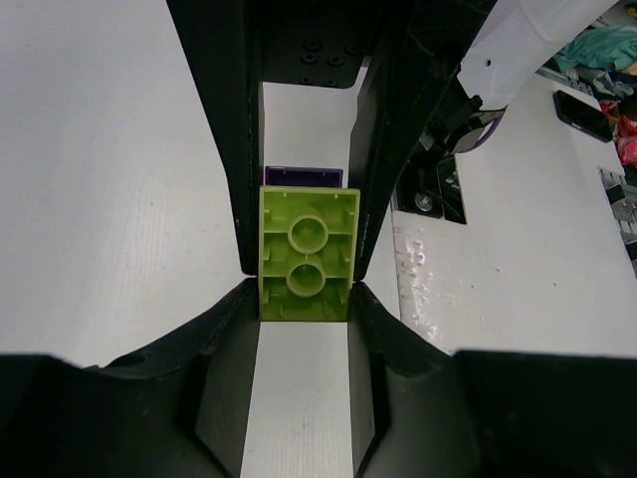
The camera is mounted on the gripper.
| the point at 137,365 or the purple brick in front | the point at 137,365 |
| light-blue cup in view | no |
